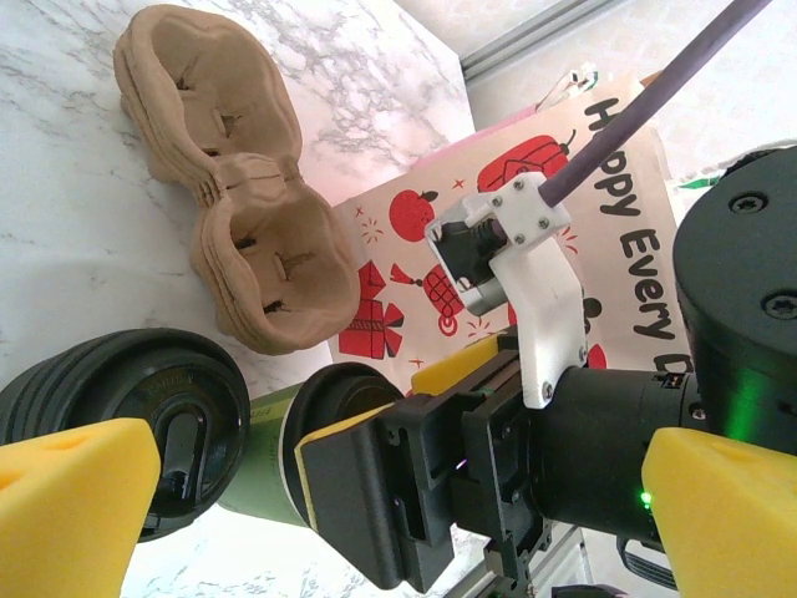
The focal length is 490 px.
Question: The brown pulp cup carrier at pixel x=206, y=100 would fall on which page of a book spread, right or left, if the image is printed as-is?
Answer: left

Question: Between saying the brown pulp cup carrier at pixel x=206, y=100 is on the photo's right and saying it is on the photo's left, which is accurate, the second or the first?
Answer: the second

